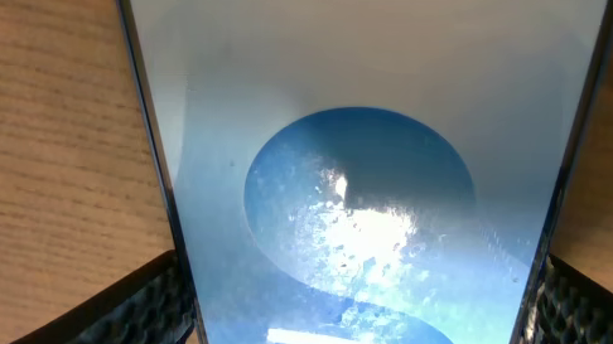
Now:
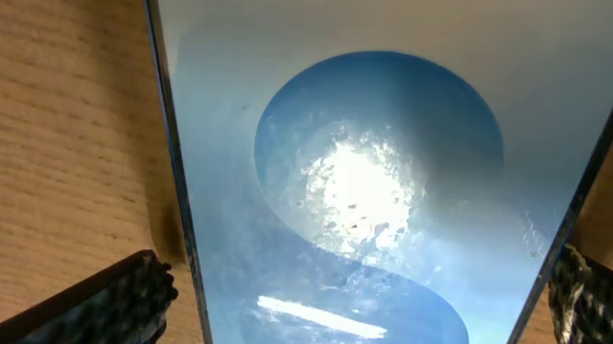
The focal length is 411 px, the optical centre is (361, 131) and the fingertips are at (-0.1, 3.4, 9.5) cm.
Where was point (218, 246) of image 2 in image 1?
[217, 293]
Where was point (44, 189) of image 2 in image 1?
[54, 266]
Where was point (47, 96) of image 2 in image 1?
[53, 186]
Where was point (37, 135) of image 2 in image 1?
[46, 219]
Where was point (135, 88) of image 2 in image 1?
[131, 173]
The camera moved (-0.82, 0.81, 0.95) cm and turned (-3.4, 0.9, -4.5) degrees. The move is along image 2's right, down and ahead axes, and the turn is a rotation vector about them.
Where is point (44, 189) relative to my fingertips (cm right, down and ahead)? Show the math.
Same point in image 1: (54, 266)
Lens distortion: small
Corrected for the turn = (54, 266) rotated by (3.4, -0.9, 4.5) degrees = (40, 216)
Shift in y = 216 - 189 = 27 px
Pixels from centre = 216 - 131 = 85 px
Depth = (focal length · move down - pixels from centre · move ahead) / shift = (411 · 0.81 - 85 · 0.95) / 27 = (332.91 - 80.75) / 27 = 252.16 / 27 = 9.3 cm
Right of the camera = (x - centre x) · depth / focal length = (44 - 361) · 9.3 / 411 = -7.2 cm
Down from the camera = (y - centre y) · depth / focal length = (189 - 131) · 9.3 / 411 = 1.3 cm
From the fingertips = (right, down, depth) - fingertips = (-7.2, 1.3, 9.3) - (-0.1, 3.4, 9.5) = (-7.1, -2.1, -0.2) cm
Between the fingers? no
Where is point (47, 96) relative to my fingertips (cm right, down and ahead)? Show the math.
Same point in image 1: (53, 186)
Lens distortion: small
Corrected for the turn = (53, 186) rotated by (3.4, -0.9, 4.5) degrees = (42, 137)
Shift in y = 137 - 96 = 41 px
Pixels from centre = 137 - 131 = 6 px
Depth = (focal length · move down - pixels from centre · move ahead) / shift = (411 · 0.81 - 6 · 0.95) / 41 = (332.91 - 5.7) / 41 = 327.21 / 41 = 8.0 cm
Right of the camera = (x - centre x) · depth / focal length = (47 - 361) · 8.0 / 411 = -6.1 cm
Down from the camera = (y - centre y) · depth / focal length = (96 - 131) · 8.0 / 411 = -0.7 cm
From the fingertips = (right, down, depth) - fingertips = (-6.1, -0.7, 8.0) - (-0.1, 3.4, 9.5) = (-6.0, -4.1, -1.5) cm
Between the fingers? no
